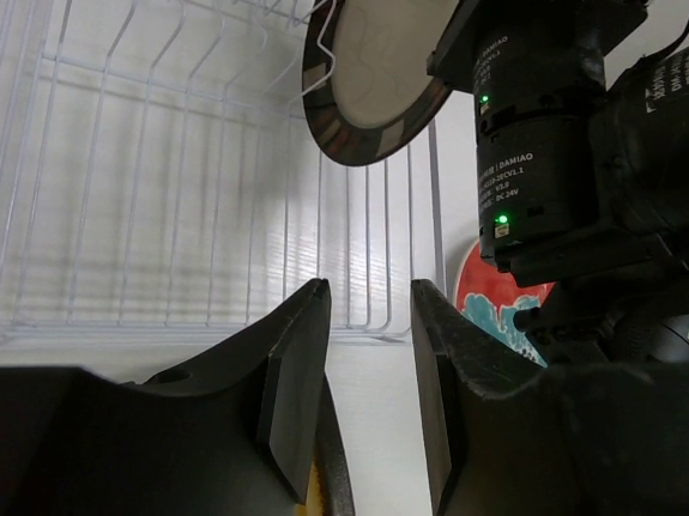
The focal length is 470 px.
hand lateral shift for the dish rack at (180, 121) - Left by 0.169 meters
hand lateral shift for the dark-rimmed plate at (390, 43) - Right by 0.009 meters
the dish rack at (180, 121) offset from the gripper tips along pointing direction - 0.244 meters
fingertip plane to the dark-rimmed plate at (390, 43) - 0.251 meters
